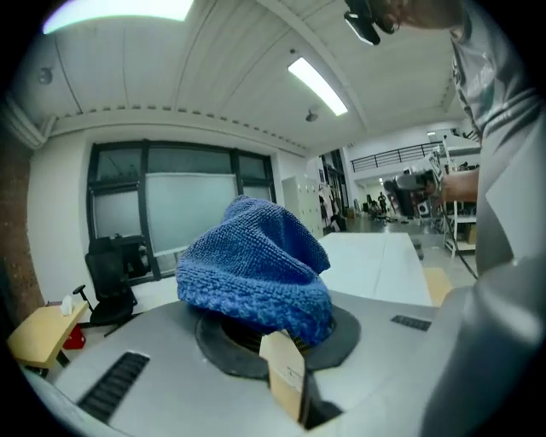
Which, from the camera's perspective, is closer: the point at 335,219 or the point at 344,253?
the point at 344,253

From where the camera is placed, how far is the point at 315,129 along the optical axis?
9.128 ft

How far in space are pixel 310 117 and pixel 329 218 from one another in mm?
3210

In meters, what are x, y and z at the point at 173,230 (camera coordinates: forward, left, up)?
(1.900, 1.792, -0.202)

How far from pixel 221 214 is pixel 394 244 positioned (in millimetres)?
2702

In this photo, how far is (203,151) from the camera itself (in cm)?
235.5

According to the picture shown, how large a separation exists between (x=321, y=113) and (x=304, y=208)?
2.16 metres

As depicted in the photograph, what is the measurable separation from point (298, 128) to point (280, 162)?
973 millimetres

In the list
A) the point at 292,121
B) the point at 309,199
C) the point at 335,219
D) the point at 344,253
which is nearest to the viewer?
the point at 344,253

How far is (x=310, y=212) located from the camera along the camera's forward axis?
3147 millimetres

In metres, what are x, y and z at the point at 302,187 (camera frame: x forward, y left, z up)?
(2.978, -0.628, 0.765)

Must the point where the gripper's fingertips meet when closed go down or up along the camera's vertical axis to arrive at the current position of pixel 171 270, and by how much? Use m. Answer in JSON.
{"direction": "down", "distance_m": 0.862}

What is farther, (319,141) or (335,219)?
(335,219)

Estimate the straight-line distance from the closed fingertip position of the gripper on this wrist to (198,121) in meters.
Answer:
2.80

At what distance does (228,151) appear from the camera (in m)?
2.71

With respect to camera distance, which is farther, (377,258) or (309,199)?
(309,199)

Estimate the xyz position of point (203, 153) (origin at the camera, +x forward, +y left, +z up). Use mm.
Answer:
(2360, 1551, 1417)

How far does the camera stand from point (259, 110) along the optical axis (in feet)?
6.52

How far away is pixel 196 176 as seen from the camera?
2211 millimetres

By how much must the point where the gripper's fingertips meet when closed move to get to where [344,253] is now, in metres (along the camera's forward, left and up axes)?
(0.210, -0.177, -0.038)

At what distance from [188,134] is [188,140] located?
19.1cm

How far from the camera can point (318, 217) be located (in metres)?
3.45

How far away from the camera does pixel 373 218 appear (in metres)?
5.37

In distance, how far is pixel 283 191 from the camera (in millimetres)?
3169

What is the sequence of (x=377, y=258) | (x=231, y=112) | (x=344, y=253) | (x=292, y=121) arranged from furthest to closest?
(x=292, y=121) > (x=231, y=112) > (x=344, y=253) > (x=377, y=258)

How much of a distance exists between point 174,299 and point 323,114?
4.38 metres

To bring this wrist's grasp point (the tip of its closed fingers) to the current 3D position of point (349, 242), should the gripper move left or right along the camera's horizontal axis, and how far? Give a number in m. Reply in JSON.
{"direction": "right", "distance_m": 0.239}
